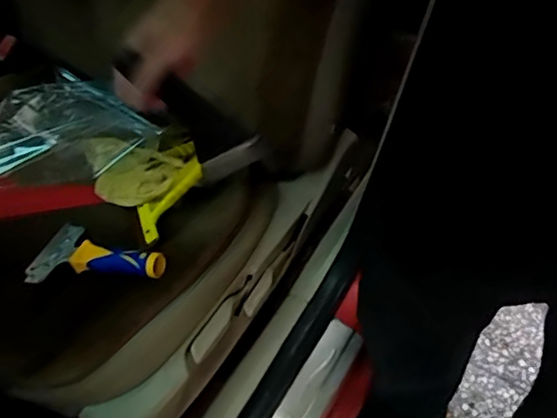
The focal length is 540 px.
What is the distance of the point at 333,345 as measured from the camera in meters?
0.840

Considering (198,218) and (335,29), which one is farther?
(198,218)

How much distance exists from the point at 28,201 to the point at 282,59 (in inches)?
15.00

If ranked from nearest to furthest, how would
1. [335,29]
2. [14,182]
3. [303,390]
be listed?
[335,29] → [14,182] → [303,390]

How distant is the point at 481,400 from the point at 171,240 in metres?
0.763

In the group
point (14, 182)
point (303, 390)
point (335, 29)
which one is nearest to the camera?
point (335, 29)

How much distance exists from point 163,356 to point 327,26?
0.434 m

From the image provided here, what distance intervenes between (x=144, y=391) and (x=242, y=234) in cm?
23.4

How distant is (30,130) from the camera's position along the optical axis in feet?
2.374

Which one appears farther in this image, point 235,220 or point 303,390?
point 303,390

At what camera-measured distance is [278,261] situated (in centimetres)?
81.8

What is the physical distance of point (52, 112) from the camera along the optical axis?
2.417 ft

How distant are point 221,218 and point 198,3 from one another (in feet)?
1.068

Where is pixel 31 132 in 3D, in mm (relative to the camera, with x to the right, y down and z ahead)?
(-331, -102, 722)

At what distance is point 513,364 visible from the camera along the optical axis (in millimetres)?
1132

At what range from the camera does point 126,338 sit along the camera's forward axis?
0.603m

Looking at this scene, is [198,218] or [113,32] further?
[113,32]

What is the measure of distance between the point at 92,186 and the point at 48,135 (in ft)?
0.289

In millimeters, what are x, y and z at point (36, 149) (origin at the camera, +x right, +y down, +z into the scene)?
(-322, -78, 715)

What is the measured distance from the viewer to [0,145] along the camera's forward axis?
2.328 feet

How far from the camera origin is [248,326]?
2.751 ft

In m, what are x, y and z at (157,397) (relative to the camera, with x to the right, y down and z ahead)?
(-0.147, 0.228, 0.650)

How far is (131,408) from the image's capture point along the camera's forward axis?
633mm
